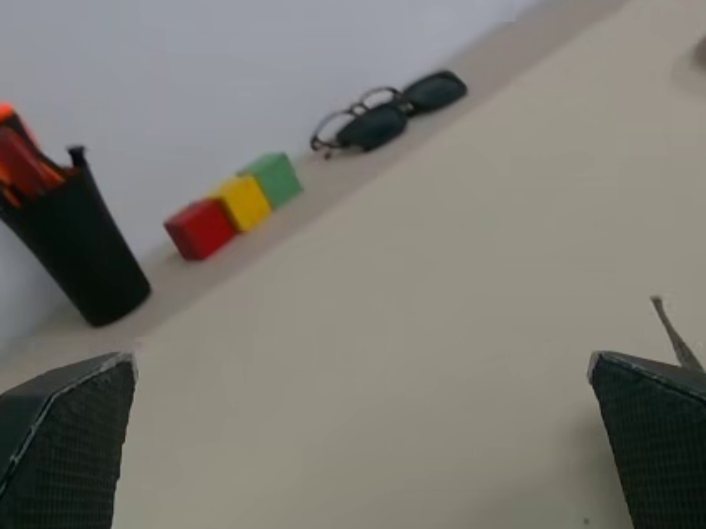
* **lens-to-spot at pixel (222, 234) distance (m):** 0.59
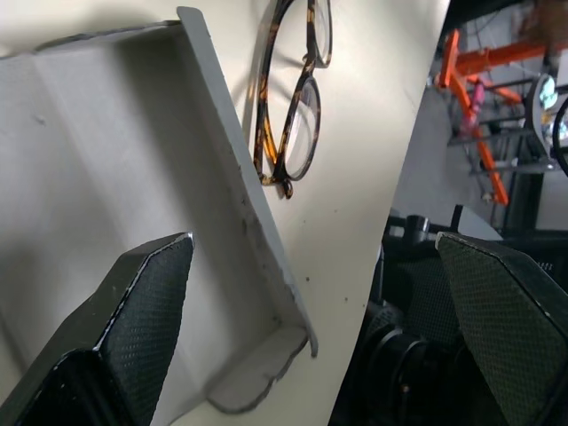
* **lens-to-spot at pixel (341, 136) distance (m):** 0.22
